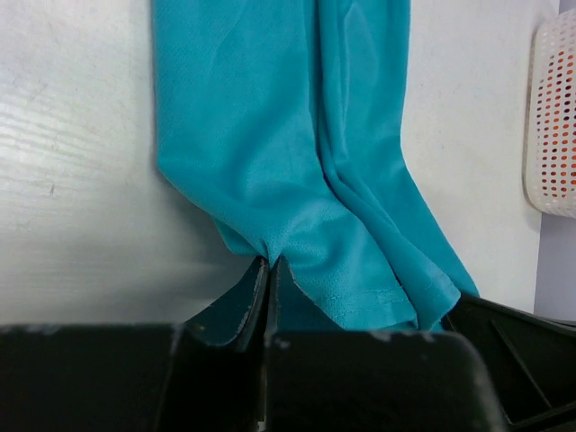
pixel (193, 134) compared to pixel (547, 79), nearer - Pixel (193, 134).
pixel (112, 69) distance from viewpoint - 159 mm.
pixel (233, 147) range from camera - 186 mm.
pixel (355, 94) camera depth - 254 mm.
